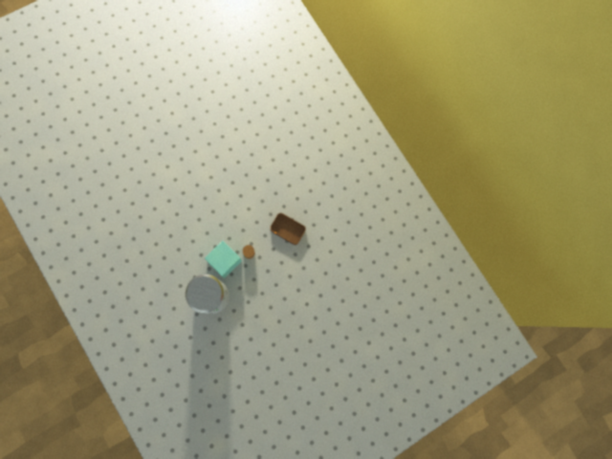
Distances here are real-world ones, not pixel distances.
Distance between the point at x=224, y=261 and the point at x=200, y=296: 4.2 inches
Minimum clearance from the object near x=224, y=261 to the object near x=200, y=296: 0.4 inches
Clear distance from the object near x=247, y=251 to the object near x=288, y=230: 1.9 inches
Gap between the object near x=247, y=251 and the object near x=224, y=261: 0.4 inches
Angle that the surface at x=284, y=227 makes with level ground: 0°
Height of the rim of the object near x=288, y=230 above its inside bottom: 0.6 inches
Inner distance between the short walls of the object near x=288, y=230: 2.5 inches
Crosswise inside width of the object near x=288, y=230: 1.5 inches
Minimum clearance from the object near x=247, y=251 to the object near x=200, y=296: 2.6 inches
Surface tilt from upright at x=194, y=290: 90°
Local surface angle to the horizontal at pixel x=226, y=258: 0°
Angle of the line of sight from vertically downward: 11°
